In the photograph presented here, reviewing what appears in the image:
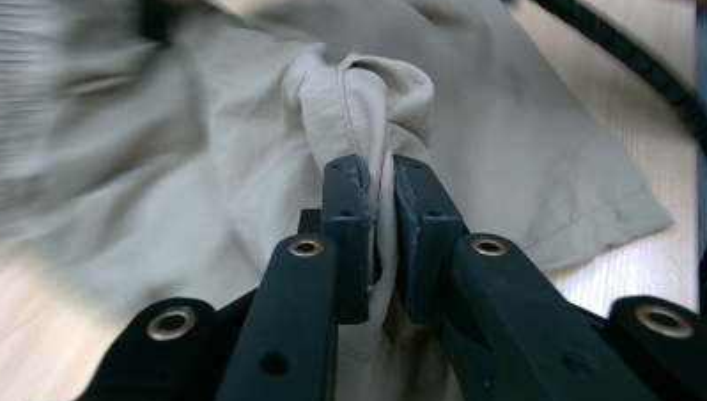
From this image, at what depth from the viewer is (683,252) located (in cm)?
17.6

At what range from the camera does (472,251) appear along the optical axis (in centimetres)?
7.4

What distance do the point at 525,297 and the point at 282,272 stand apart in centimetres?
4.1

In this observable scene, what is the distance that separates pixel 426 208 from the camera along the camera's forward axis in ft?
0.282

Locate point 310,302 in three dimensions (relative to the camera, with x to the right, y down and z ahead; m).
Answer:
(-0.007, 0.016, 0.060)

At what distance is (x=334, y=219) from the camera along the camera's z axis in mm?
82

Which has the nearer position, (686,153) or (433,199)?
(433,199)

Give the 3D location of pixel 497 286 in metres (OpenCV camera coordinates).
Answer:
(0.024, 0.014, 0.064)

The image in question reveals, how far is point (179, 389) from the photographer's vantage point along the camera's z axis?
4.8 centimetres

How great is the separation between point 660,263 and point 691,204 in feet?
0.145

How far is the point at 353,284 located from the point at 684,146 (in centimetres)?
21.4

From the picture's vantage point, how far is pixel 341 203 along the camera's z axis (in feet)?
0.288

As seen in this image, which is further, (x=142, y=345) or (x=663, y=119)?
(x=663, y=119)

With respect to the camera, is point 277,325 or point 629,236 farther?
point 629,236

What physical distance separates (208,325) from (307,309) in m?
0.016

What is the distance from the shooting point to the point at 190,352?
0.054 meters

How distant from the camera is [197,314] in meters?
0.062

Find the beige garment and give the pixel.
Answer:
(504, 126)
